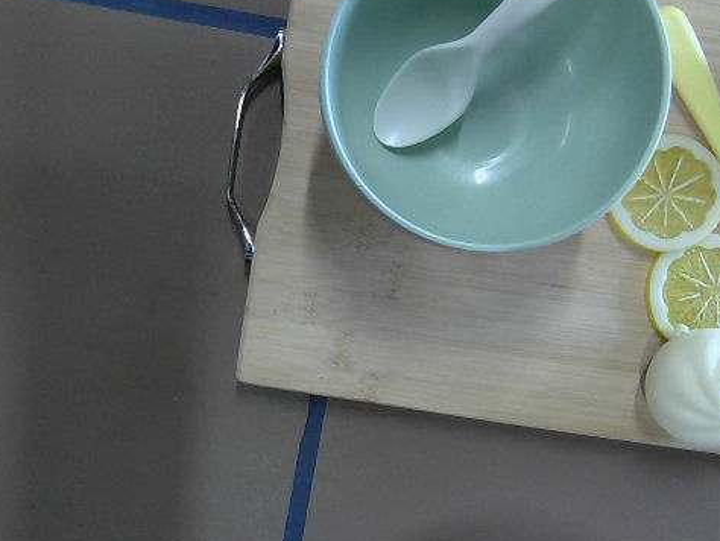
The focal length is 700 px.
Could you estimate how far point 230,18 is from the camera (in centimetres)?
35.3

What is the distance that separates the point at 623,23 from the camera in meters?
0.299

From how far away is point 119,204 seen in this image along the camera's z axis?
0.352 metres

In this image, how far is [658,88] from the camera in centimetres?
28.8

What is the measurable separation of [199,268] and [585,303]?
19.8 centimetres

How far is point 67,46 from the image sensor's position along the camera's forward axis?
348mm

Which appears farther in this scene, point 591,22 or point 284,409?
point 284,409

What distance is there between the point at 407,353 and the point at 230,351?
91 mm

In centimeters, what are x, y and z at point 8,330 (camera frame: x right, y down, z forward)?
(-17.9, 3.1, 35.0)

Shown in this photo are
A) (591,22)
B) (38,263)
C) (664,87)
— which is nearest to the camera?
(664,87)

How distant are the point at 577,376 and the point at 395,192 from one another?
14.2 centimetres

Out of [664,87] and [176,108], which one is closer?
[664,87]

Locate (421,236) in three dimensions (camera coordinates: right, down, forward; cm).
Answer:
(2.5, -1.4, 28.4)

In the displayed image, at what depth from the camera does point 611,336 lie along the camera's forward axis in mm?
365

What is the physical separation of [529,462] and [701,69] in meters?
0.218

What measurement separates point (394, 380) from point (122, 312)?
14.3 cm

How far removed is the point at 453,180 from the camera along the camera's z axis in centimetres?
33.4

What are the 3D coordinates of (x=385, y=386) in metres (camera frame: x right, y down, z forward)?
(0.013, 0.059, 0.357)

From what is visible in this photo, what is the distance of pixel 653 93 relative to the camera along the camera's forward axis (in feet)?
0.952

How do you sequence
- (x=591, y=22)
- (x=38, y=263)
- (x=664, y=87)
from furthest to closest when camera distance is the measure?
(x=38, y=263) > (x=591, y=22) > (x=664, y=87)

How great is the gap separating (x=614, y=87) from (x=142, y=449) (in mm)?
284

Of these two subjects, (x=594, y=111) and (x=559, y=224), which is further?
(x=594, y=111)

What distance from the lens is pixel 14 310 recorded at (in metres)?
0.350
